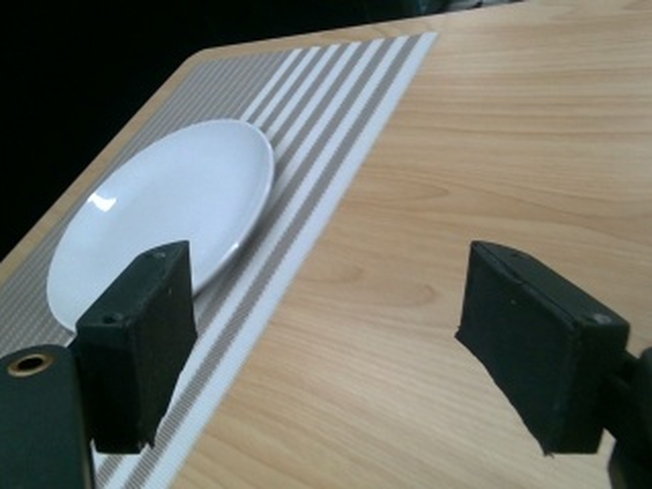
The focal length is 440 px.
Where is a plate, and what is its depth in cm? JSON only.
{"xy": [186, 192], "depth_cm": 36.6}
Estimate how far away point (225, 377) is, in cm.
23.6
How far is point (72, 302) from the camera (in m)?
0.324
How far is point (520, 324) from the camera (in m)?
0.079
